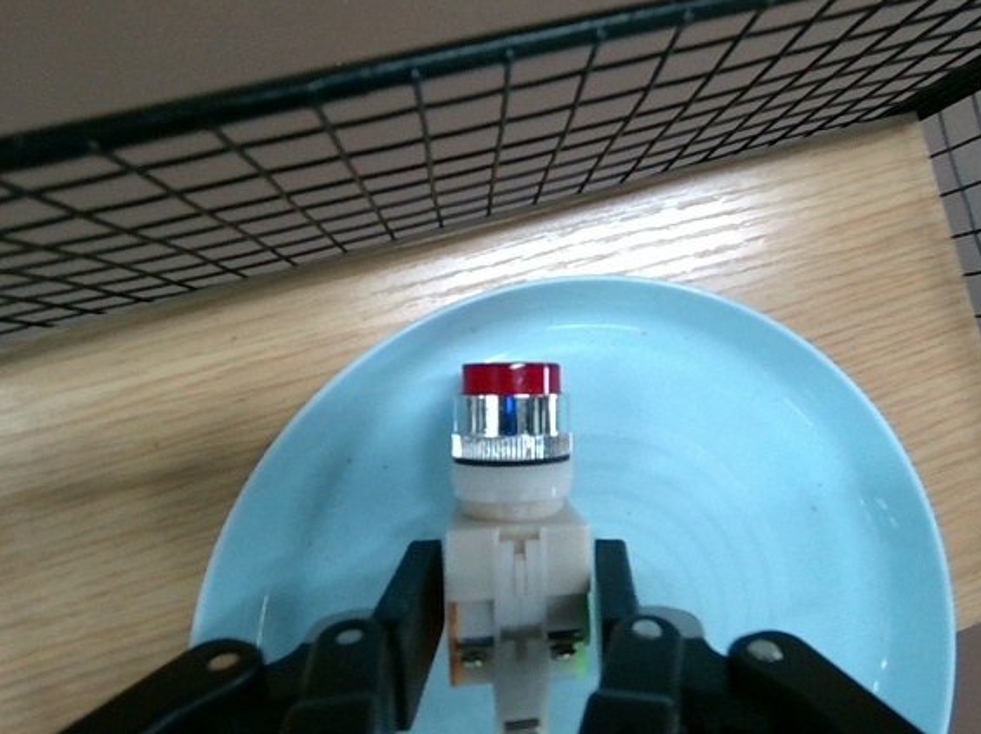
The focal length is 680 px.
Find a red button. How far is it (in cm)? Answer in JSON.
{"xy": [523, 377], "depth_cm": 14.6}
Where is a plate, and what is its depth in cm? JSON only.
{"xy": [761, 495], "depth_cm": 19.0}
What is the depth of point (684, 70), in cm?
19.1
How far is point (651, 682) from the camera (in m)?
0.098
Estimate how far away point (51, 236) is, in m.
0.162
